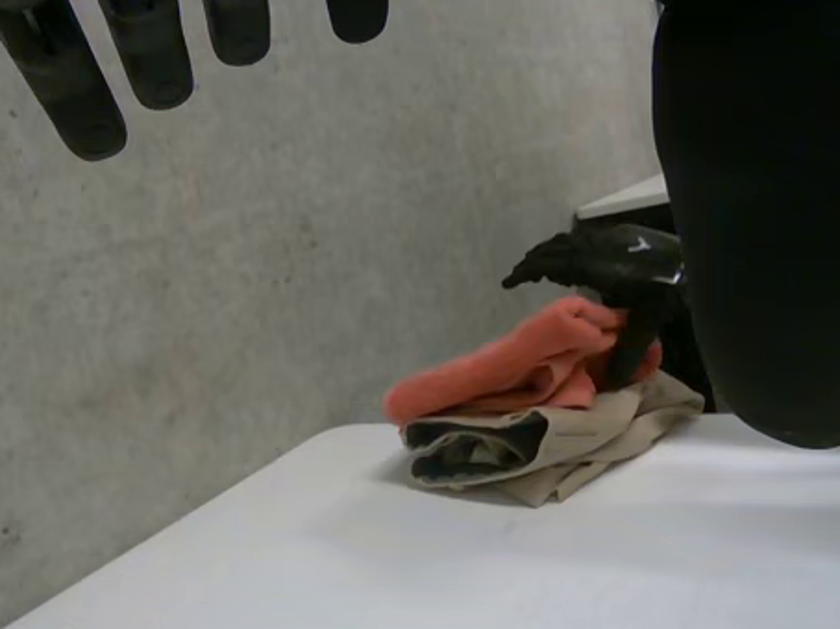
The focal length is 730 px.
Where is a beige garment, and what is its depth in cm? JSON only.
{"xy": [535, 452], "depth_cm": 58.0}
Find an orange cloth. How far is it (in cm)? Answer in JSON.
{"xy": [548, 363], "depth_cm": 58.7}
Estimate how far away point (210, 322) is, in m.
0.854
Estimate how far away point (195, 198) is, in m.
0.855
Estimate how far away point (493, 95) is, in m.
1.478
